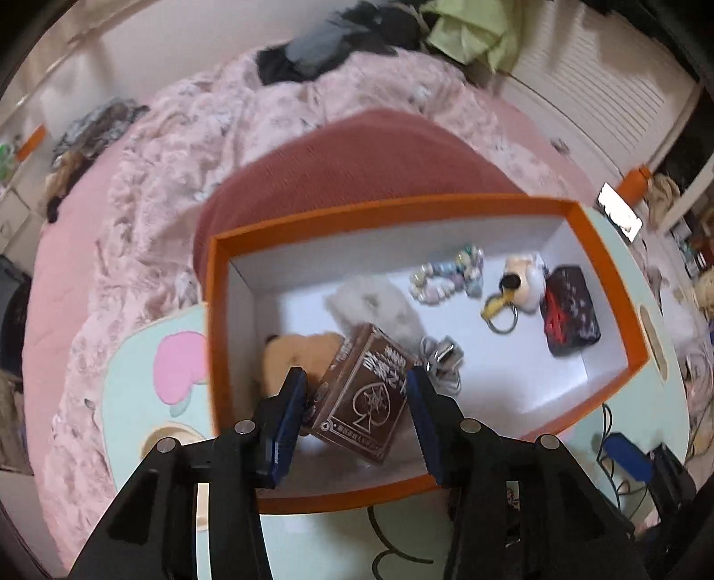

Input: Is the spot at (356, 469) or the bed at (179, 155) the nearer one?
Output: the spot at (356, 469)
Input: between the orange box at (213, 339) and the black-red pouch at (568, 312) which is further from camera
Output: the black-red pouch
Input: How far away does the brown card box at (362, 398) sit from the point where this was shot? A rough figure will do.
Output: approximately 11 cm
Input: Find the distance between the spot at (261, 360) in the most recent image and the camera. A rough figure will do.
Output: approximately 16 cm
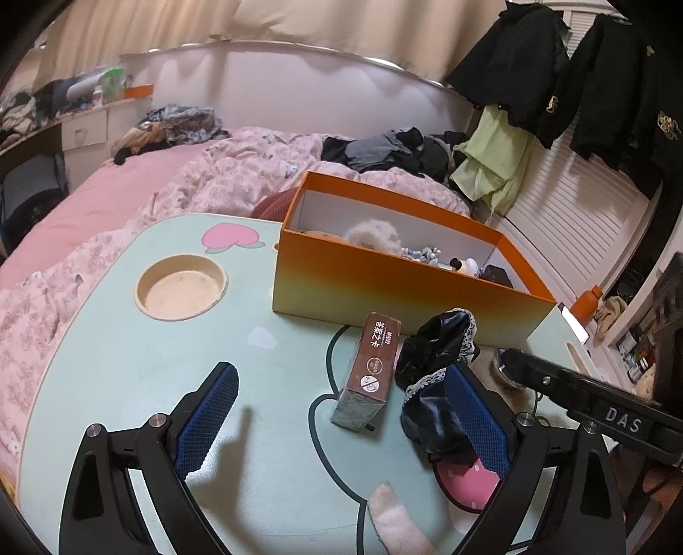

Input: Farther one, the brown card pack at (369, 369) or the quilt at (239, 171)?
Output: the quilt
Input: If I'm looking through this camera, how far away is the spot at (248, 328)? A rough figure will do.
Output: approximately 17 cm
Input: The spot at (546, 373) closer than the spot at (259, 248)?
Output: yes
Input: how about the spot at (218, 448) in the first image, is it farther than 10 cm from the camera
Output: no
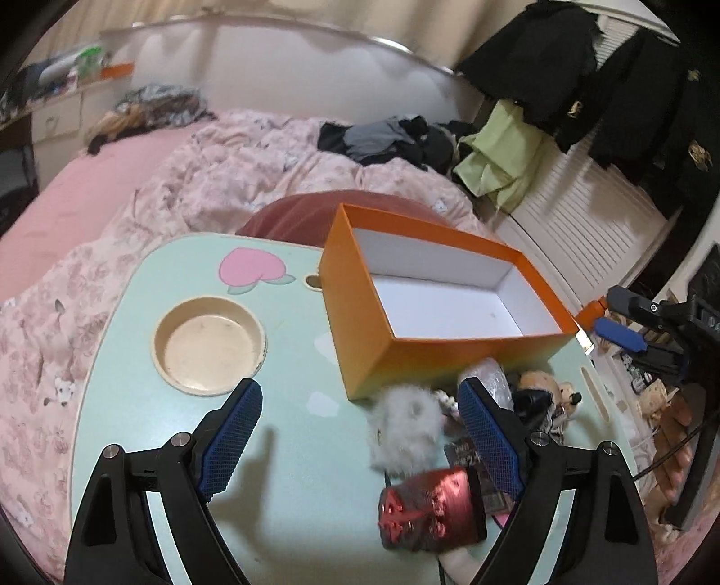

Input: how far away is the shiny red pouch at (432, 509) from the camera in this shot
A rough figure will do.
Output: approximately 9 cm
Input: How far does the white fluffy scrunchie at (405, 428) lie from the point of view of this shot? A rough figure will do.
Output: approximately 13 cm
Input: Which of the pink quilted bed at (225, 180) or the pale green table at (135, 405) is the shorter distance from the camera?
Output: the pale green table
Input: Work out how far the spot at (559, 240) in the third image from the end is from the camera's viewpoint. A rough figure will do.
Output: approximately 17 cm
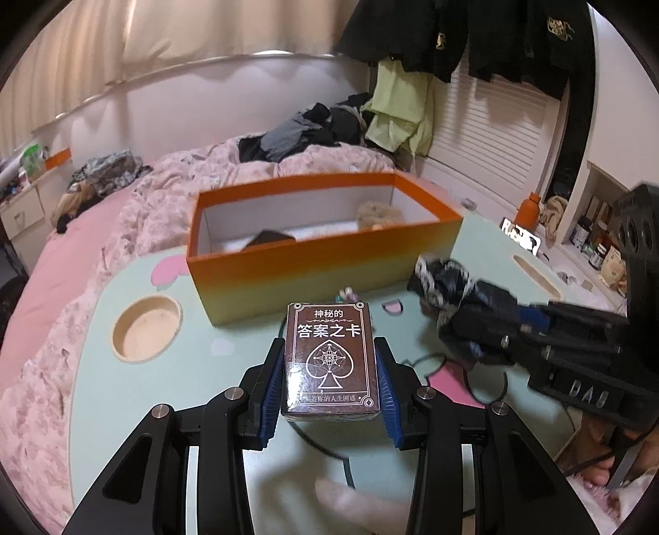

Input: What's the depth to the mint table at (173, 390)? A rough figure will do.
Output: approximately 14 cm
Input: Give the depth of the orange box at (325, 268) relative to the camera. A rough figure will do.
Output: approximately 19 cm
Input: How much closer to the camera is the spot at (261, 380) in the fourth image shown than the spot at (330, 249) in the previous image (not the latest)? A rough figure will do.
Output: 13 cm
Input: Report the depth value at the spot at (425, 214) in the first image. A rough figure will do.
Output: approximately 15 cm
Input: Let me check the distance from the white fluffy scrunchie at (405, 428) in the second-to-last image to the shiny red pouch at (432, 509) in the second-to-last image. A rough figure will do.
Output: approximately 5 cm
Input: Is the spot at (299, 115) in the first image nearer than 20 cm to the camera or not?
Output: no
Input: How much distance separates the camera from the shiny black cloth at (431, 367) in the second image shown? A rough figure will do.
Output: approximately 14 cm
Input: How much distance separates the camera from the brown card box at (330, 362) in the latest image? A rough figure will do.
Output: approximately 10 cm
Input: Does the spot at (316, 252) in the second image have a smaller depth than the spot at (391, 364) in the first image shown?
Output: no
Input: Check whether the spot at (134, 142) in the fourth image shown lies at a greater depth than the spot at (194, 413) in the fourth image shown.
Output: yes
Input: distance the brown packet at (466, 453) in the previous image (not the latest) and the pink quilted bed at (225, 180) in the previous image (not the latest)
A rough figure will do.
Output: approximately 58 cm
